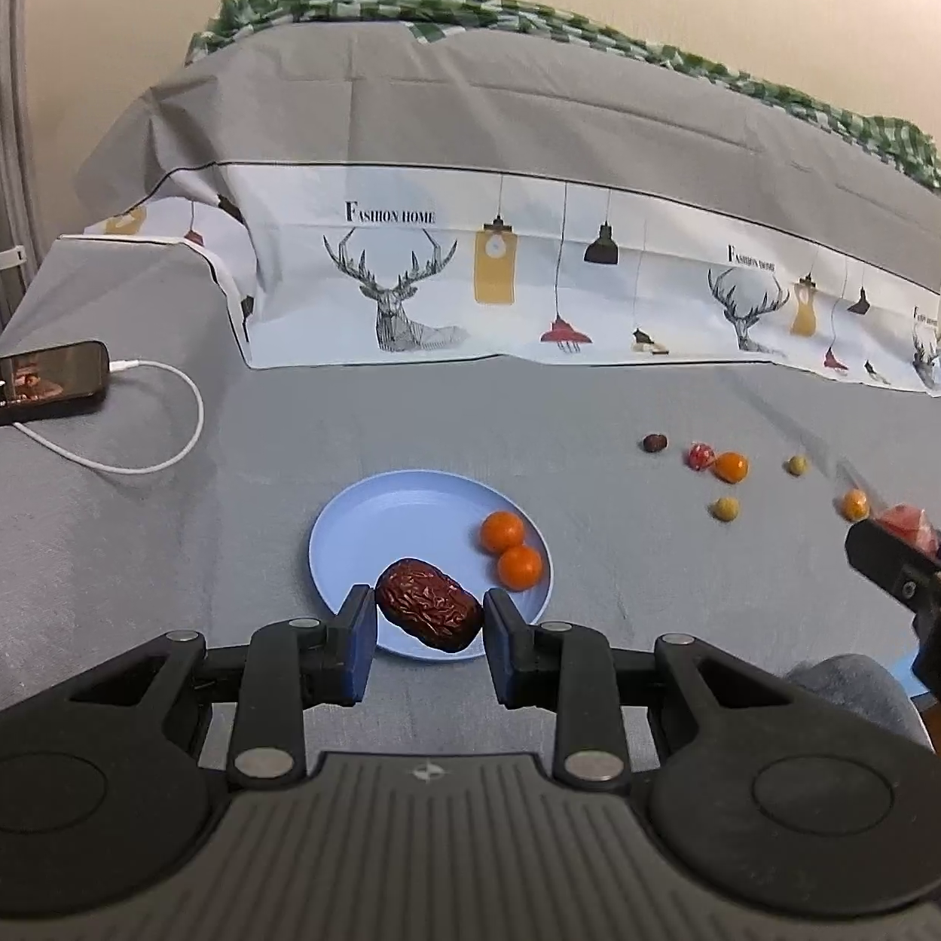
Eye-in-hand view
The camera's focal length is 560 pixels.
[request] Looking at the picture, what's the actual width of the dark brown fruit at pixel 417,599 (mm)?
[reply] 18 mm
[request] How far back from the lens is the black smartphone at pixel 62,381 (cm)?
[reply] 32.5 cm
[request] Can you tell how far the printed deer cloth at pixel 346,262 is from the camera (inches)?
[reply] 29.0 in
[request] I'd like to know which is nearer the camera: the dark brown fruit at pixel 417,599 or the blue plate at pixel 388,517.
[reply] the dark brown fruit
